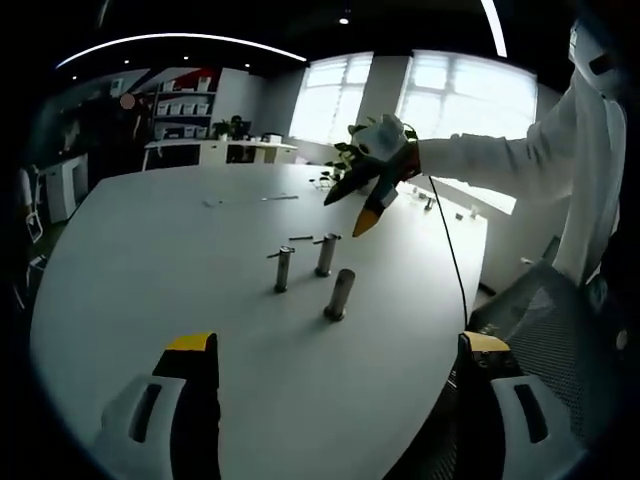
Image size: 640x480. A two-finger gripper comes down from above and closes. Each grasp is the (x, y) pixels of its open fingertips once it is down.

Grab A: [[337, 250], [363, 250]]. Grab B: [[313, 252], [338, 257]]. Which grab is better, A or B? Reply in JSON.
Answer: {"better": "B", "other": "misses"}

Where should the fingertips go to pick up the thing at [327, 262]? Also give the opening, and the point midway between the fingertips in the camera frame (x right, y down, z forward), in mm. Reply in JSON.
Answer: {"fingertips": [[313, 251], [339, 257]], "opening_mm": 40, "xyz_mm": [-10, 15, 315]}

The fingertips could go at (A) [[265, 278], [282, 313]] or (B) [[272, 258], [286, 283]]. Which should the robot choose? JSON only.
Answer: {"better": "B", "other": "misses"}

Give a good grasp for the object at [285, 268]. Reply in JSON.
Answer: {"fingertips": [[261, 273], [300, 267]]}

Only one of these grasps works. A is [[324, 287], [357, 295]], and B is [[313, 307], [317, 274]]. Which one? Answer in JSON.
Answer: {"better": "A", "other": "misses"}

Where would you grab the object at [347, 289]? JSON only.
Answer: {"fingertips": [[320, 295], [358, 290]]}

